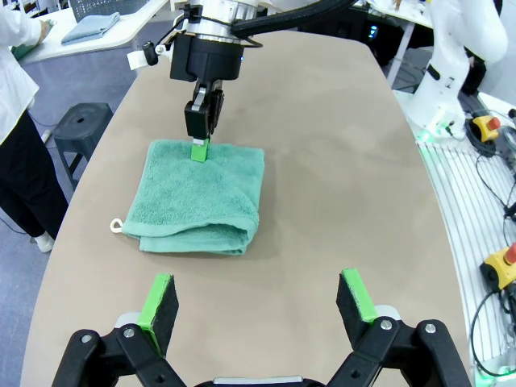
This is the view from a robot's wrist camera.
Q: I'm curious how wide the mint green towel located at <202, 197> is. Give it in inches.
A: 6.9 in.
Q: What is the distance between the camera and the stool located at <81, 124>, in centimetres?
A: 117.0 cm.
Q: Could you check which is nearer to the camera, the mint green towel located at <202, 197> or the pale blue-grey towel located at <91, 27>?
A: The mint green towel.
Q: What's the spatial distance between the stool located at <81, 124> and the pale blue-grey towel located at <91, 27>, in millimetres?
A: 540 mm.
